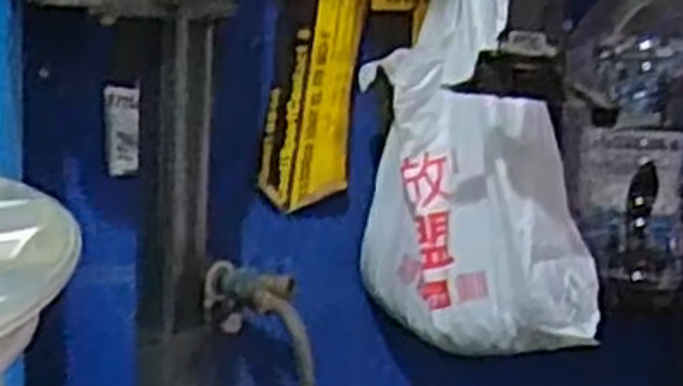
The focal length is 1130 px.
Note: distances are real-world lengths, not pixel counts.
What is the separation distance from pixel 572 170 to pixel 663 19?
17.7 cm

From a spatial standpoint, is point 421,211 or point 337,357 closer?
point 421,211

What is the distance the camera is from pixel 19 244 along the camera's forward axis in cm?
52.0

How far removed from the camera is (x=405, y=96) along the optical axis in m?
1.057

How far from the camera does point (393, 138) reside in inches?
43.12

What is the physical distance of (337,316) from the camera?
1.196 metres

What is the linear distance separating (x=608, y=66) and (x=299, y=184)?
1.068ft

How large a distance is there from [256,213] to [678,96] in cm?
43.5

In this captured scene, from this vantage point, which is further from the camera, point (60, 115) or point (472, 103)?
point (60, 115)

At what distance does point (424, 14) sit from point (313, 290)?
31.1 cm

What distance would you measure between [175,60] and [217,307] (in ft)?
0.934

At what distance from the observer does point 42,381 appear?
1.217 metres

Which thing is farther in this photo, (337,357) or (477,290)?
(337,357)

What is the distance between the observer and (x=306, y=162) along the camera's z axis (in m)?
1.148

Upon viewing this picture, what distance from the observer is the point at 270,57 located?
1124 mm

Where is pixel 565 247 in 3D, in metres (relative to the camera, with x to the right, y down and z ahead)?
(0.199, 0.049, 1.013)

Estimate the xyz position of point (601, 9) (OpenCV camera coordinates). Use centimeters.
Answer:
(24.6, -17.4, 106.9)

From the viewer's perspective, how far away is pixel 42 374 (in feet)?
3.985

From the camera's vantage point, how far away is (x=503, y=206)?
3.267ft

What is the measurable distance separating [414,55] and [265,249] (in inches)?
10.27

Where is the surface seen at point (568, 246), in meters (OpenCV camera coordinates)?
(0.202, 0.047, 1.014)
